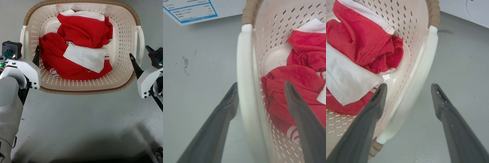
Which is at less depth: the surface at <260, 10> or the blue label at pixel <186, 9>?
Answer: the surface at <260, 10>
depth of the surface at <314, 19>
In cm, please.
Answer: about 17 centimetres
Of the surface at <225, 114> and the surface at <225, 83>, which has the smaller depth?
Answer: the surface at <225, 114>
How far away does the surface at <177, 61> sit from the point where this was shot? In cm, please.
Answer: about 28 centimetres
